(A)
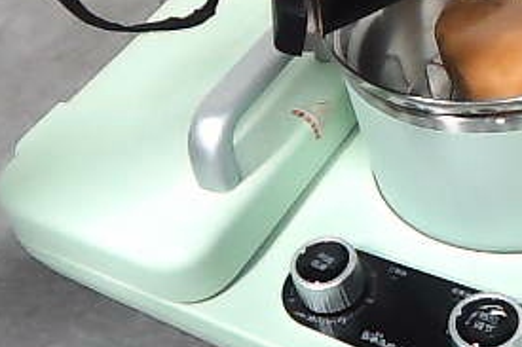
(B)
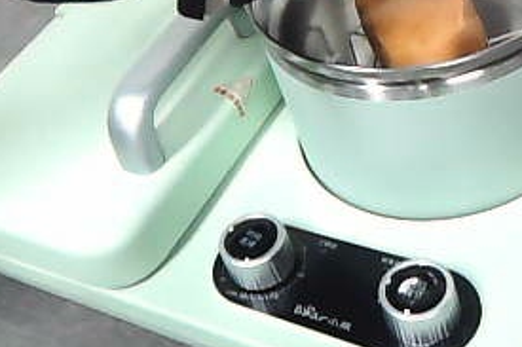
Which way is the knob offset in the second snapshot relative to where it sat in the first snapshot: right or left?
right
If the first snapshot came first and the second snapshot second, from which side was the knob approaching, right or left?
left
